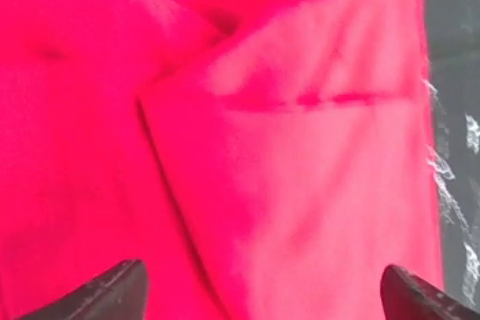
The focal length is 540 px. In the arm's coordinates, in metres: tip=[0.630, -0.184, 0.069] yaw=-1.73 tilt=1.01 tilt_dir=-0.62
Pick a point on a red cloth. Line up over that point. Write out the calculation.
Red cloth: pixel (93, 70)
Spot straight below the gripper: (199, 265)
Offset right in the picture: about -0.037 m
Offset up in the picture: about 0.060 m
Picture right, in the arm's axes = (cos(yaw), sin(yaw)) = (cos(-1.73), sin(-1.73)) = (-0.159, -0.987)
Picture up, in the arm's axes = (-sin(yaw), cos(yaw)) = (0.987, -0.159)
Move = offset right * picture right + offset up * picture up = -0.037 * (-0.159, -0.987) + 0.060 * (0.987, -0.159) = (0.065, 0.027) m
Goal = tip + move = (0.630, -0.184) + (0.065, 0.027) = (0.695, -0.157) m
Distance to move = sqrt(0.065^2 + 0.027^2) = 0.070 m
Lined up already (within 0.02 m)? 0.070 >= 0.02, so no
